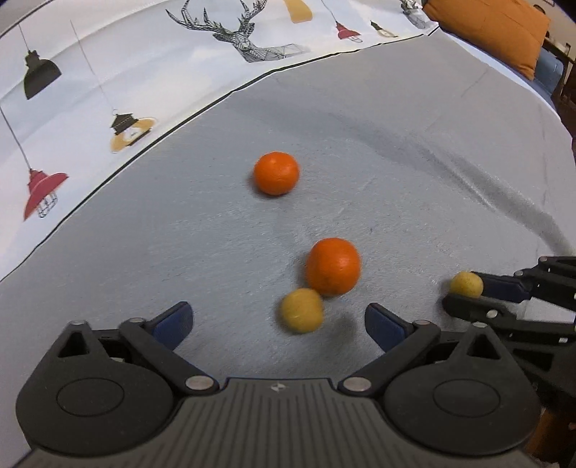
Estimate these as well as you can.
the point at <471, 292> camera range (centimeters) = 14
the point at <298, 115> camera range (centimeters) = 26
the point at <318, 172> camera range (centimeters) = 22
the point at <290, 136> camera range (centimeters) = 25
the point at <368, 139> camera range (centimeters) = 24
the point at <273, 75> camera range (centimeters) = 32
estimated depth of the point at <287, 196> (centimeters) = 21
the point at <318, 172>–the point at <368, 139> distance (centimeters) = 7
